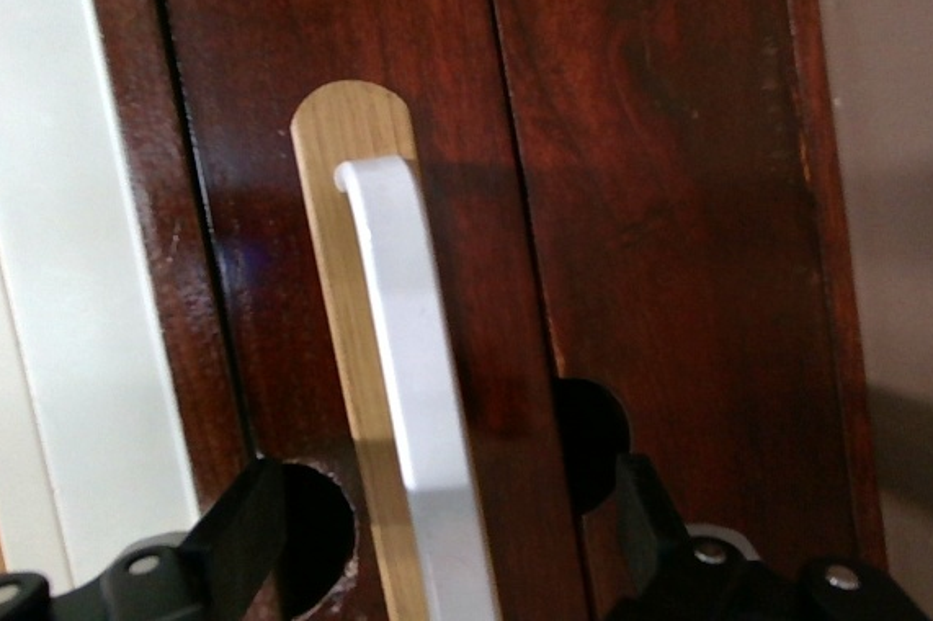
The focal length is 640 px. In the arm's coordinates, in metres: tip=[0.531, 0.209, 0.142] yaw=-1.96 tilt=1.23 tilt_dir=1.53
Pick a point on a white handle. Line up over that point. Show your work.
White handle: at (412, 378)
Spot straight below the gripper: (536, 413)
Gap right in the picture ≈ 0.014 m (measured in the arm's xy plane; from this camera angle, the point appears left of the landing spot)
Gap up in the picture ≈ 0.035 m
Picture right, in the arm's axes = (cos(yaw), sin(yaw)) = (cos(-1.96), sin(-1.96)) = (-0.379, -0.925)
Picture up, in the arm's axes = (-sin(yaw), cos(yaw)) = (0.925, -0.379)
Move = gap right · picture right + gap up · picture up = 0.014 · (-0.379, -0.925) + 0.035 · (0.925, -0.379) = (0.027, -0.026) m
New position = tip + move = (0.531, 0.209) + (0.027, -0.026) = (0.558, 0.183) m
Length of the move = √(0.027² + (-0.026)²) = 0.037 m
Lined up before moving (within 0.02 m)? 0.037 ≥ 0.02, so no
